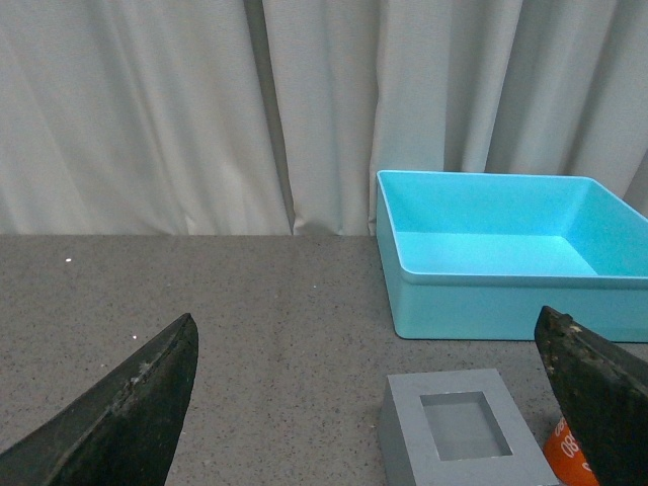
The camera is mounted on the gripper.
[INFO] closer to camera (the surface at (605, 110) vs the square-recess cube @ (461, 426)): the square-recess cube @ (461, 426)
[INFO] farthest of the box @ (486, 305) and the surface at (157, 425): the box @ (486, 305)
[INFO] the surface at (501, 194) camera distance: 60.3 cm
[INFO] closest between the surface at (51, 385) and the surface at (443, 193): the surface at (51, 385)
